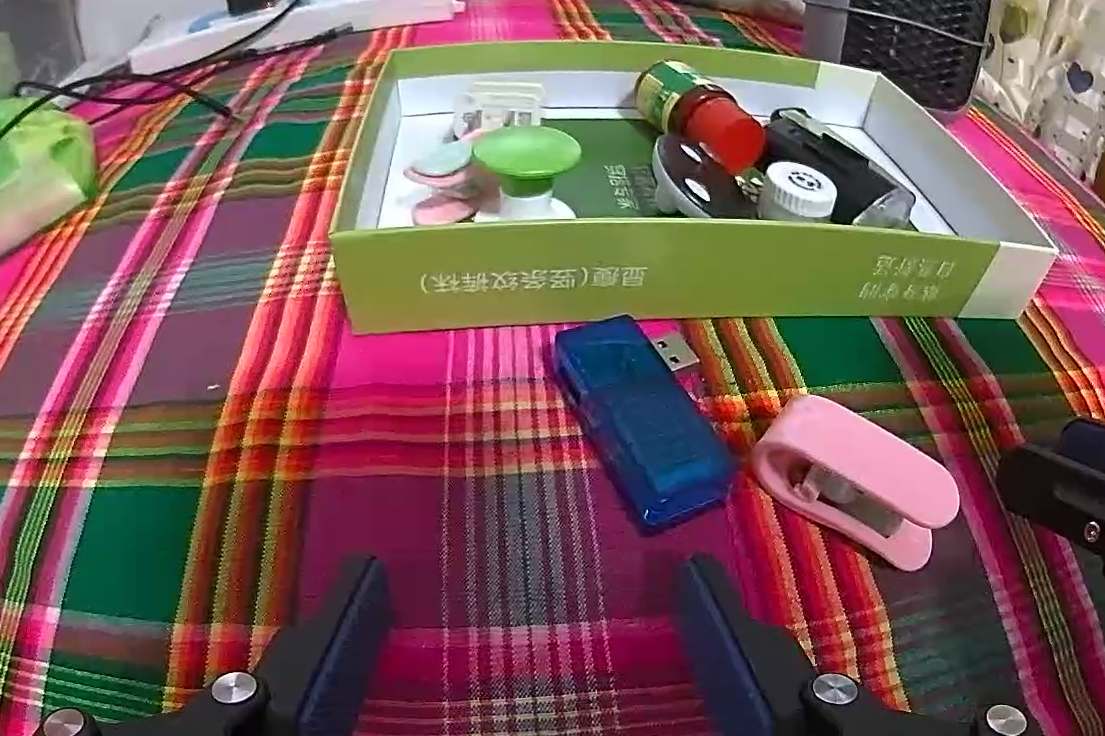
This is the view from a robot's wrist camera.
In the photo, is the pink clip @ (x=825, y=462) further right or further left than the green box @ (x=592, y=268)? right
Starting from the blue USB gadget, which way in the image do you go to reach the green box @ (x=592, y=268): up or down? up
In the camera's frame, what displacement brings the blue USB gadget @ (x=664, y=453) to where the pink clip @ (x=825, y=462) is? Give left/right, up/down and forward/back. right 1.3 inches, down 0.1 inches, back 0.4 inches
For grasp planning: is the width of the blue USB gadget less than 0.4 inches? (Y/N) N
